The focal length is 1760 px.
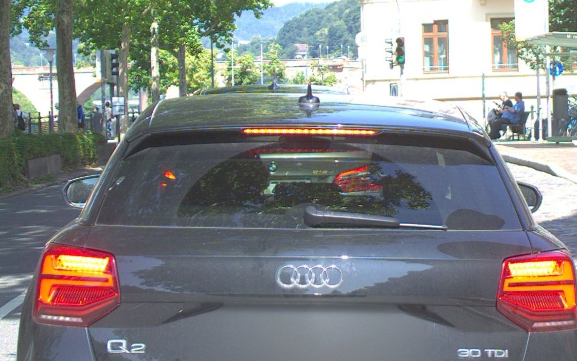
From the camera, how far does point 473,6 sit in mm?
68443

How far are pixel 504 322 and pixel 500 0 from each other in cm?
6417

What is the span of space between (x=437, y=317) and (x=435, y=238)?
25 cm

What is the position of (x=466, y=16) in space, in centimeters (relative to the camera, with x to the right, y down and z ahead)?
(696, -635, 6850)

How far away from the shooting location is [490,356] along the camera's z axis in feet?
16.3

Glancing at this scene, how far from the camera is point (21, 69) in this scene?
3949 cm

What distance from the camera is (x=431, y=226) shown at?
5298mm

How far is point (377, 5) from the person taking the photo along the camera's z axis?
69.4 m

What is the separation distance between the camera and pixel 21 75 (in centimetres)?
3950

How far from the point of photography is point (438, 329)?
4951mm

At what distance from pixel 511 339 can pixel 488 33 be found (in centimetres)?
6421

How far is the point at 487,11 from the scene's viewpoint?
224ft

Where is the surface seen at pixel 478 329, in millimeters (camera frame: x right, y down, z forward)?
(531, 414, 4922)

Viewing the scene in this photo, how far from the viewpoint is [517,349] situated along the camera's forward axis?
16.1 ft

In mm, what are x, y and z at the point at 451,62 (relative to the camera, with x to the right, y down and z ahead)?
(6384, -4608, 68845)
